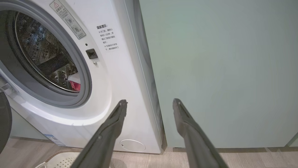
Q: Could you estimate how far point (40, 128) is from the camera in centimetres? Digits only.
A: 52.6
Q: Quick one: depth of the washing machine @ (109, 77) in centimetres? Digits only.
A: 27.5
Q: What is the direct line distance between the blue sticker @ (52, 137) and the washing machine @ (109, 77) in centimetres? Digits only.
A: 58.7
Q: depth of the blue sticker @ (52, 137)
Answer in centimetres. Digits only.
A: 57.4
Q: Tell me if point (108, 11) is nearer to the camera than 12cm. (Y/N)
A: N
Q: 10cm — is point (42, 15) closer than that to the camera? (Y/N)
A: N
